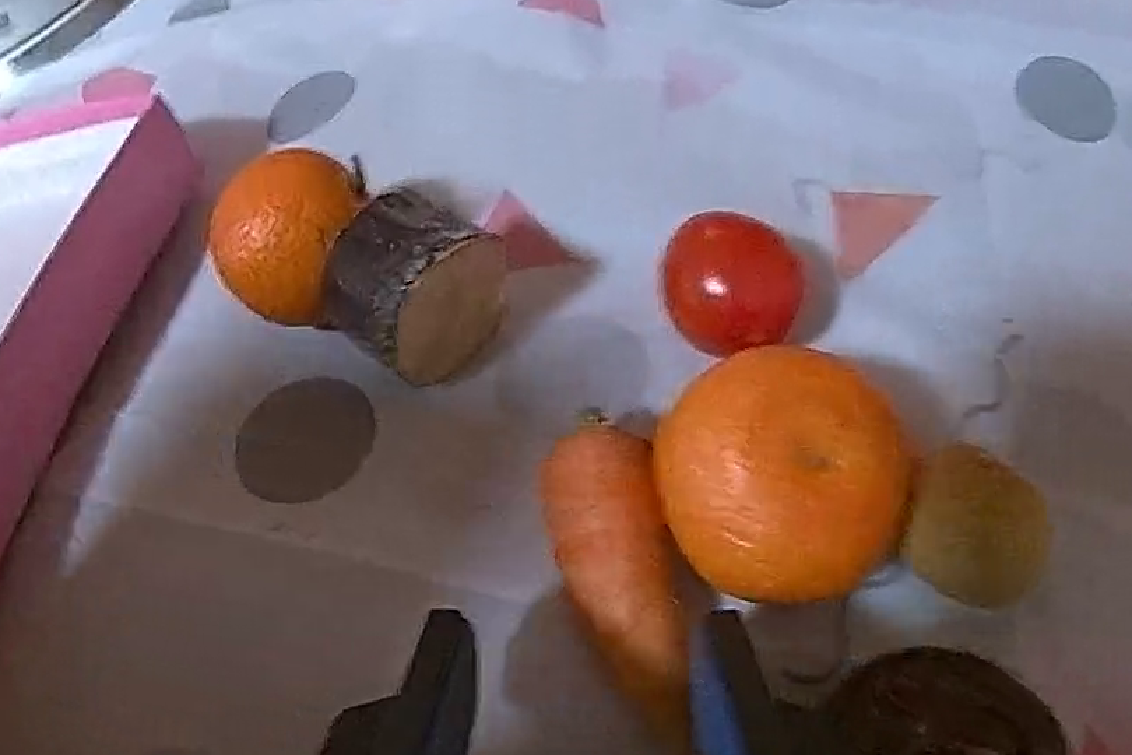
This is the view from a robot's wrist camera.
**Question:** From the gripper camera's point of view, where exactly is the carrot? Please answer with x, y, z in inches using the axes x right, y down, z forward.
**Answer:** (0.2, 0.9, 5.2)

